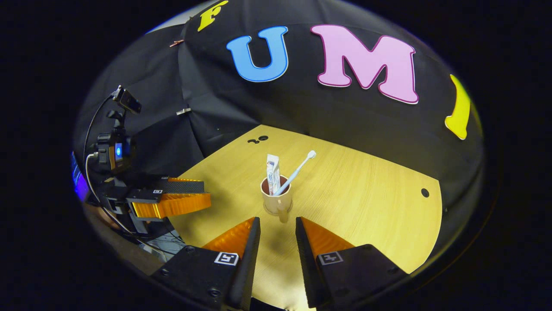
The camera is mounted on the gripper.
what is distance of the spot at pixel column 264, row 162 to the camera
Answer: about 57.9 centimetres
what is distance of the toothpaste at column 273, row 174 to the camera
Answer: about 33.8 centimetres
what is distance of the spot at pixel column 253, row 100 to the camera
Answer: about 67.7 centimetres
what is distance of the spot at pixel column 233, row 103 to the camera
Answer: about 78.1 centimetres
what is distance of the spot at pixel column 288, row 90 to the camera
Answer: about 52.0 centimetres
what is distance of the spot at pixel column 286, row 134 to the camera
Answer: about 73.3 centimetres
